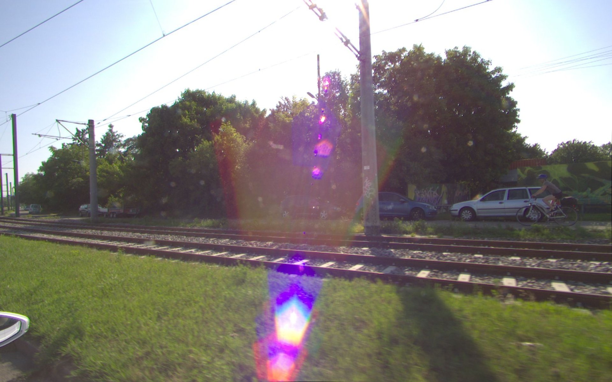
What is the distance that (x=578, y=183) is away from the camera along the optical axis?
19.8 m

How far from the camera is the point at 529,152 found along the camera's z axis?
57236 millimetres

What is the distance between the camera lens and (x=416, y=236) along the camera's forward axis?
991 centimetres

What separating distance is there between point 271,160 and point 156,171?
14386mm

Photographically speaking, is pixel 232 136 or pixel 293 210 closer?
pixel 293 210

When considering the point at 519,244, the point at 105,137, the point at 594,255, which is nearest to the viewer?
the point at 594,255

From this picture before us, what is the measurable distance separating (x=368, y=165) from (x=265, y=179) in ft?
42.1

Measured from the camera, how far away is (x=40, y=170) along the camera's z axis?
1956 inches

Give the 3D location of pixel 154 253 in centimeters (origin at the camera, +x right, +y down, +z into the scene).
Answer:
(-386, 137, 794)

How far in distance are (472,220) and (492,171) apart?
18.4 meters

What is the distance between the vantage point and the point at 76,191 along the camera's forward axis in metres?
47.2

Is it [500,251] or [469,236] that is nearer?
[500,251]

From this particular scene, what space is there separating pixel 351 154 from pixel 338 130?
2.25 meters

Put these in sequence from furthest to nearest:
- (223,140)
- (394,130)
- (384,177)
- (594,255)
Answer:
(223,140) → (394,130) → (384,177) → (594,255)

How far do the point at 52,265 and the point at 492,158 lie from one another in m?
31.8

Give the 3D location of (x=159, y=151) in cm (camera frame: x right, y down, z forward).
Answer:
(-1334, -395, 2837)

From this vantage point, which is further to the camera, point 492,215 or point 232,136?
point 232,136

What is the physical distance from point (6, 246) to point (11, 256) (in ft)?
5.65

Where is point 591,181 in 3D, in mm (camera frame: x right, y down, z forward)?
(17768, -885, 19483)

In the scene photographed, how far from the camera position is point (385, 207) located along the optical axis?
16.0 m

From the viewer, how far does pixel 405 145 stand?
21000mm

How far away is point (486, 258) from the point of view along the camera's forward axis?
21.0 feet

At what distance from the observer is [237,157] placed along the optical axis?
23.8m
